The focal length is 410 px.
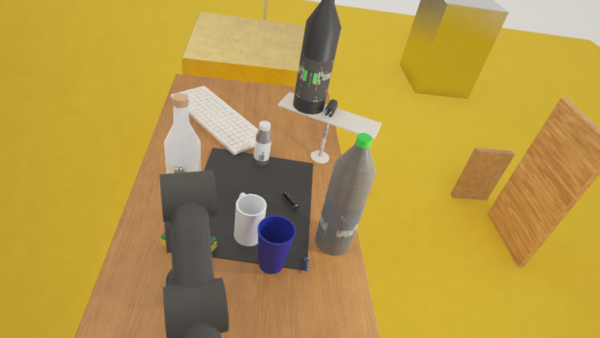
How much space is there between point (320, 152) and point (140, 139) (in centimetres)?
169.2

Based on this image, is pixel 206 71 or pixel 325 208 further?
pixel 206 71

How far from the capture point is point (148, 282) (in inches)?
32.52

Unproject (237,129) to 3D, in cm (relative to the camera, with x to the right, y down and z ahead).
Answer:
(-19.1, -12.0, 124.1)

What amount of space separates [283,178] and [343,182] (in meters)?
0.343

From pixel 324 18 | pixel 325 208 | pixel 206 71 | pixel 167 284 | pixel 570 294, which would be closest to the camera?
pixel 167 284

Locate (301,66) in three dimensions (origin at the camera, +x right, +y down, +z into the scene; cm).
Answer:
(0.4, -26.3, 103.9)

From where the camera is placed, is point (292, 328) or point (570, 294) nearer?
point (292, 328)

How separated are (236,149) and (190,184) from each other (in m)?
0.611

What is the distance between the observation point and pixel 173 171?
887mm

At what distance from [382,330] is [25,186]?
1.908 metres

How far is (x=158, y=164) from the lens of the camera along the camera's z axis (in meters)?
1.098

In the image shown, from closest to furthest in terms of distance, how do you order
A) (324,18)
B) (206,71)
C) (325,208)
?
1. (325,208)
2. (324,18)
3. (206,71)

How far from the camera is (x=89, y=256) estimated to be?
1838mm

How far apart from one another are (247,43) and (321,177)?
3.761 feet

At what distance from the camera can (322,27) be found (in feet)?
3.138

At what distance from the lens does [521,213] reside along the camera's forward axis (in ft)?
7.112

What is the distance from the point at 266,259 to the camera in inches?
33.30

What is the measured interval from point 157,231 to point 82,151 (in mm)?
1733

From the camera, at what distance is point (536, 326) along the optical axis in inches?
75.18

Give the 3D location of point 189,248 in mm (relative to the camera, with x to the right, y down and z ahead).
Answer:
(-144, 104, 532)

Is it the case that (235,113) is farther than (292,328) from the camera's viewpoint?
Yes

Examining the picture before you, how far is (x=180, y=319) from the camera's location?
485mm
